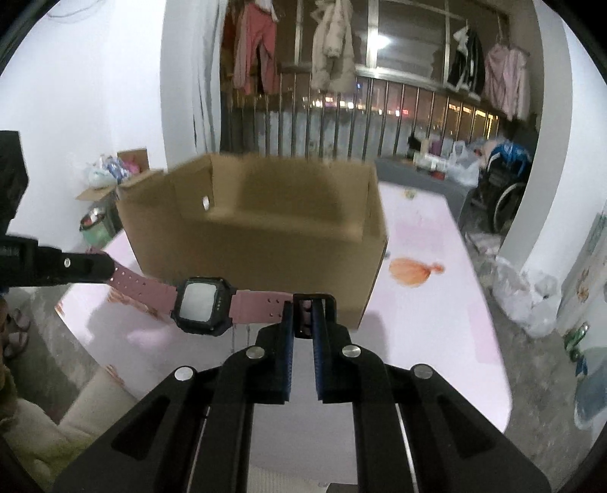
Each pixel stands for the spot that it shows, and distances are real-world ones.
The point at (317, 291) is how far from the point at (285, 134)? roughly 2.436 metres
What is the distance between the camera and the point at (285, 134)? Roughly 2.264 metres from the viewpoint.
Give me the range from the camera to the point at (317, 291). It's about 0.199 metres away.
How far is the point at (208, 257) from me, looking through this camera? 0.209 metres, roughly.
Which would the camera see as farther away: the point at (300, 112) or the point at (238, 63)? the point at (300, 112)
